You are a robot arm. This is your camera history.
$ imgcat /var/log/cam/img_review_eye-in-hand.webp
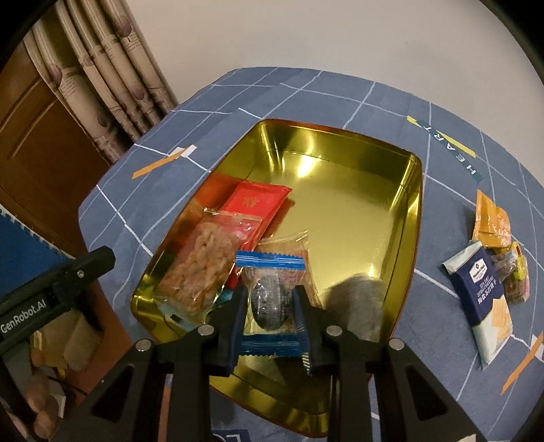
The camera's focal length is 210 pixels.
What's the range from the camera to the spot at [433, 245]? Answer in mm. 155 mm
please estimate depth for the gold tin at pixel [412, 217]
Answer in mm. 139 mm
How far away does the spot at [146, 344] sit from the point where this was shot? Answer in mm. 63 mm
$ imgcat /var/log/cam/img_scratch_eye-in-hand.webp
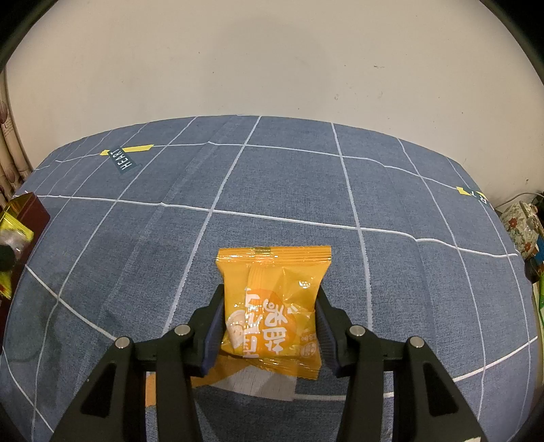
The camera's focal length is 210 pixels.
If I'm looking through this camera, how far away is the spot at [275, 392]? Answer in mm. 88 mm
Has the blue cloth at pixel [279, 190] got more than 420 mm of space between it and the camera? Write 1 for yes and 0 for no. 0
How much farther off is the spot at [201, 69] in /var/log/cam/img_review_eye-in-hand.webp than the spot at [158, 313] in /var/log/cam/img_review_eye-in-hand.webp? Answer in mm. 385 mm
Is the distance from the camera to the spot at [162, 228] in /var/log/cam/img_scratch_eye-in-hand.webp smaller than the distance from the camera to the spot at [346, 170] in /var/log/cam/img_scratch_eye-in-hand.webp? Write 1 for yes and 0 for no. 1
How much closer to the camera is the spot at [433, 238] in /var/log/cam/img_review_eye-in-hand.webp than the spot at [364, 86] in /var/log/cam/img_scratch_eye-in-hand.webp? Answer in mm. 95 mm
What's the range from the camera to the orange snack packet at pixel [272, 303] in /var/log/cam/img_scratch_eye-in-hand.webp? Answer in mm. 97 mm
